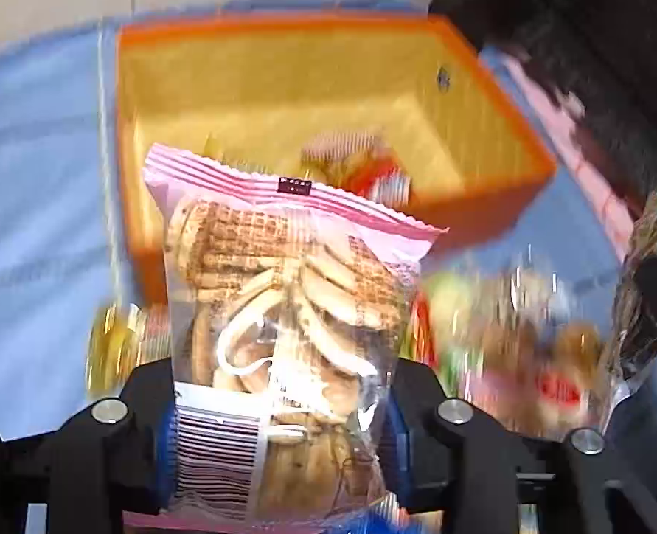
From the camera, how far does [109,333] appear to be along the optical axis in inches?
10.75

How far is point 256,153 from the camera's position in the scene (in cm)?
41.8

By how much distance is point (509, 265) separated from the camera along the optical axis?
0.424 meters

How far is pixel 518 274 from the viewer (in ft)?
1.235

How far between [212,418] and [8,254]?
33.9 centimetres

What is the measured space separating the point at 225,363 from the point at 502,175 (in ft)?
1.279

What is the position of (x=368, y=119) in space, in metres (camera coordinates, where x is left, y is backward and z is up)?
(-0.046, -0.478, 0.160)

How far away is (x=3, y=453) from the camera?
62 millimetres

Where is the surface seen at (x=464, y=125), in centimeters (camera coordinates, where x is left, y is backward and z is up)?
(-14.4, -44.1, 14.3)

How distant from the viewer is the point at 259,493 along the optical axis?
78mm

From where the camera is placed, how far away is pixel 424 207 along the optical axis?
0.947 feet

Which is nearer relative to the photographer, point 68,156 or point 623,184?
point 68,156

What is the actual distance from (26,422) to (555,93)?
2.383 ft

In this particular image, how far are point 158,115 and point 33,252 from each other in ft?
0.598

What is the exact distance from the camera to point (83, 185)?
35.7 centimetres

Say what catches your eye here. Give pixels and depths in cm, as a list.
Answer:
- blue cloth (21, 207): 33.1 cm
- orange box (501, 141): 39.7 cm
- pink cracker bag (287, 312): 8.3 cm

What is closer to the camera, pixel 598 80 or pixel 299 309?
pixel 299 309

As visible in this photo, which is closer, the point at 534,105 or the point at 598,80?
the point at 598,80
